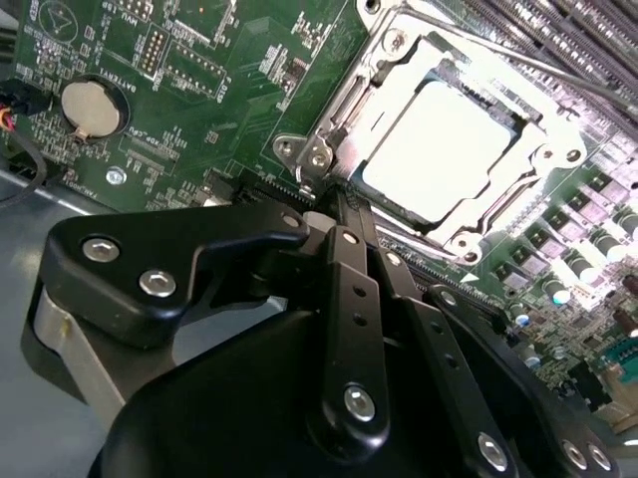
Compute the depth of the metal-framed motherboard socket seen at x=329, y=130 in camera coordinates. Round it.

around 14cm

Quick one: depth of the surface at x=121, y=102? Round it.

around 14cm

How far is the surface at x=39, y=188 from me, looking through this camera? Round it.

around 15cm

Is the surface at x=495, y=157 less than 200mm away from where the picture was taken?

yes

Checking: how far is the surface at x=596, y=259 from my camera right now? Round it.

around 17cm

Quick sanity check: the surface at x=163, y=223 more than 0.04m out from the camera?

yes

